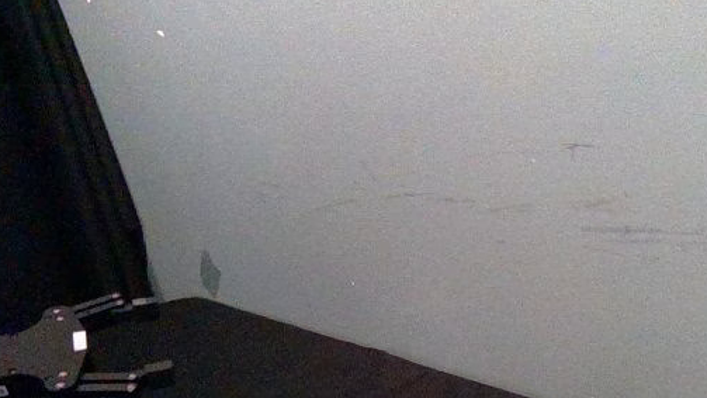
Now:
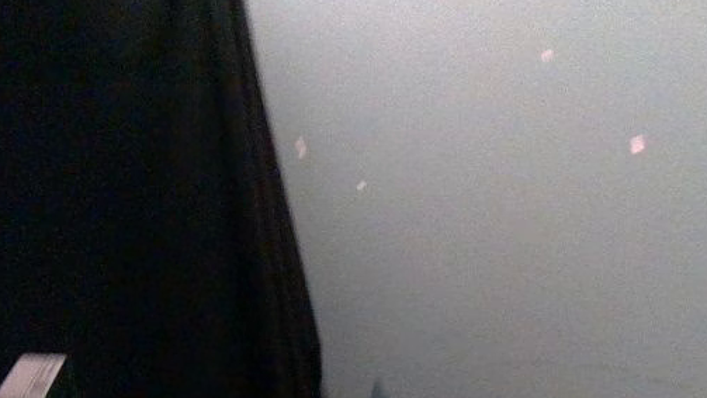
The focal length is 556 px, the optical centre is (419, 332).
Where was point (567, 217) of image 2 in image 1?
[359, 48]
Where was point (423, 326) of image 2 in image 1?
[241, 185]
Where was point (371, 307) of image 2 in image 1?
[187, 172]
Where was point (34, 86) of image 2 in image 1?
out of view
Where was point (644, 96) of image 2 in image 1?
out of view
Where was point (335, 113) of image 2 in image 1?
out of view
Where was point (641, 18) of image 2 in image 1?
out of view
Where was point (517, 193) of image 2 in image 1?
[313, 27]
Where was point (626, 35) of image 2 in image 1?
out of view
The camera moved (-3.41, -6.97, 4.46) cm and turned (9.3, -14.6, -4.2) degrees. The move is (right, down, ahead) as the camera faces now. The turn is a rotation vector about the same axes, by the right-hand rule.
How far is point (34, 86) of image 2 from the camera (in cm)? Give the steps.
Same point in image 1: out of view, so can't triangulate
Depth ≈ 77.3 cm
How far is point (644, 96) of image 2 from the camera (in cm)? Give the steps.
Same point in image 1: out of view, so can't triangulate
Depth ≈ 38.6 cm
